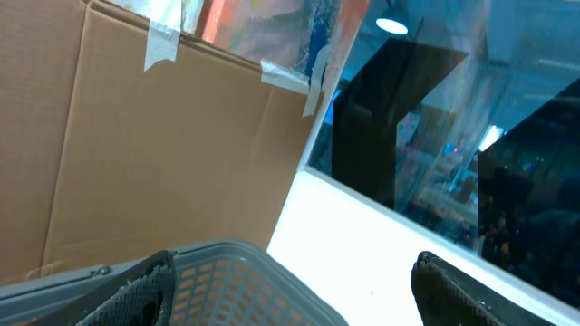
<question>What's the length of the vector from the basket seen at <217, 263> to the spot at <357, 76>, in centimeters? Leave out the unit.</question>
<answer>60.8</answer>
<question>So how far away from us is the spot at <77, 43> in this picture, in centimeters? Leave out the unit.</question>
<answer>36.5</answer>
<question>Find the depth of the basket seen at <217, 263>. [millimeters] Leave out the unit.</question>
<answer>531</answer>
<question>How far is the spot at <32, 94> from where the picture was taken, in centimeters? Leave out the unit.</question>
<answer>35.2</answer>
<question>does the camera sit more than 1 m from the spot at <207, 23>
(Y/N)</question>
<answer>N</answer>
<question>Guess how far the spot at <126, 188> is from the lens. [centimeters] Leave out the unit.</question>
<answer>49.6</answer>
